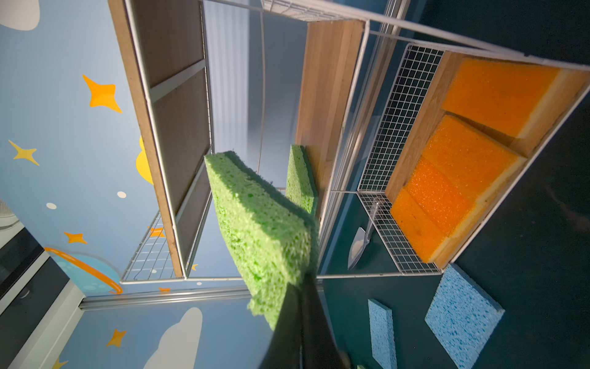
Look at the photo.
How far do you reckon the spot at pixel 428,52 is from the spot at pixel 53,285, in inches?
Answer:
49.9
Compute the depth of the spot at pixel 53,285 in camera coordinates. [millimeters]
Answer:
721
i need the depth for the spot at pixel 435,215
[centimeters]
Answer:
33.3
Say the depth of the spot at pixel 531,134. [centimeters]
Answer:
23.0
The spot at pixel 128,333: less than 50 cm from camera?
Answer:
nope
